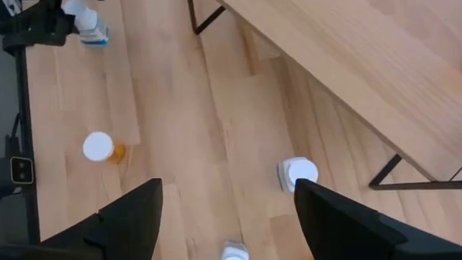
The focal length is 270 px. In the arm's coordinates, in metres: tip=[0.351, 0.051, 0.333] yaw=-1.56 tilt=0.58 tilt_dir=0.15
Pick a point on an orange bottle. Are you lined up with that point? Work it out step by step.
Orange bottle: at (100, 147)
Spot straight below the gripper: (231, 196)
Gap right in the picture ≈ -0.192 m
Gap up in the picture ≈ 0.071 m
Picture right, in the arm's axes = (cos(yaw), sin(yaw)) = (cos(-1.56), sin(-1.56)) = (0.011, -1.000)
Picture up, in the arm's axes = (-sin(yaw), cos(yaw)) = (1.000, 0.011)
Move = gap right · picture right + gap up · picture up = -0.192 · (0.011, -1.000) + 0.071 · (1.000, 0.011) = (0.069, 0.193) m
Target = tip + move = (0.351, 0.051) + (0.069, 0.193) = (0.420, 0.244) m
Distance to move = √(0.069² + 0.193²) = 0.205 m
Lined up (within 0.02 m)? 0.205 ≥ 0.02, so no
